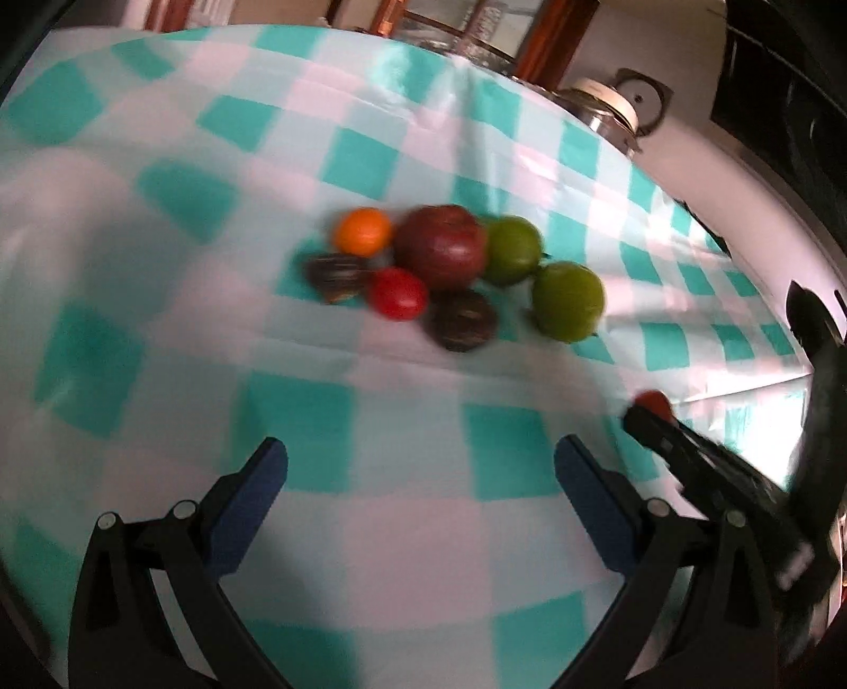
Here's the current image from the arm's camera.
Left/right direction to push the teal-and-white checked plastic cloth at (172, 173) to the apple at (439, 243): right.
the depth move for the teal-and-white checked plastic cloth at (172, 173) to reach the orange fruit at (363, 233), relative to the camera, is farther
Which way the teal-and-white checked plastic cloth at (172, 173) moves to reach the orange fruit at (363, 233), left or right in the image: right.
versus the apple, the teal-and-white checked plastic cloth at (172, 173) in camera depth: closer
